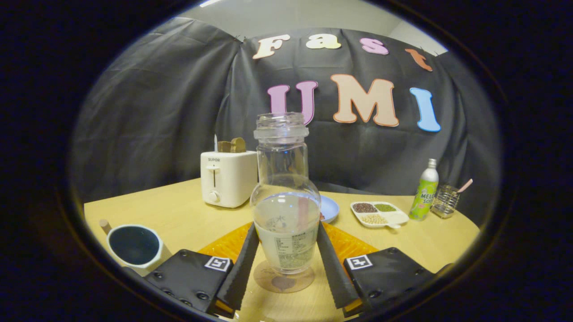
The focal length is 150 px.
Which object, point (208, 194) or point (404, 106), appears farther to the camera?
point (404, 106)

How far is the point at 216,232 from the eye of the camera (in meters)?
0.250

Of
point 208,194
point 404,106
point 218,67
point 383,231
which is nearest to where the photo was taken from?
point 383,231

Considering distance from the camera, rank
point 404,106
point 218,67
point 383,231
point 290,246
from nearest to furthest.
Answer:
point 290,246 → point 383,231 → point 404,106 → point 218,67

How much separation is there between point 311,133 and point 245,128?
423 millimetres

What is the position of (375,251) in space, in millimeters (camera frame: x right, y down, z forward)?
(63, 71, 76)

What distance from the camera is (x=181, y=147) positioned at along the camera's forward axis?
661 millimetres

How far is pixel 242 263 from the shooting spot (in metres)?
0.072

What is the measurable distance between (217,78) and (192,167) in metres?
0.742

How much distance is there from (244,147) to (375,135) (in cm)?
58.2

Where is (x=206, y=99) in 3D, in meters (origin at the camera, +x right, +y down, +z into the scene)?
(-0.551, -0.503, 0.753)

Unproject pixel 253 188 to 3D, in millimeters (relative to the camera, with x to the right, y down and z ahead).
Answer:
(-121, 82, 474)

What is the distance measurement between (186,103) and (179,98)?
0.066 m

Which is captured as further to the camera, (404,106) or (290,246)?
(404,106)

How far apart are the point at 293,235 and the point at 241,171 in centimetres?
32.0

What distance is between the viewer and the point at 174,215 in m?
0.270

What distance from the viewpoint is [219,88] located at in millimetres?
818

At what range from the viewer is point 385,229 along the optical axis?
0.864 ft

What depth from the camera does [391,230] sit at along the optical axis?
0.834 feet

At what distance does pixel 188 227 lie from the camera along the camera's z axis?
243mm

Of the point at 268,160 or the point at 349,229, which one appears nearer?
the point at 268,160

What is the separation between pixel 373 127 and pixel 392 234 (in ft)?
1.835

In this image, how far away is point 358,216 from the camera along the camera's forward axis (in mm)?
327
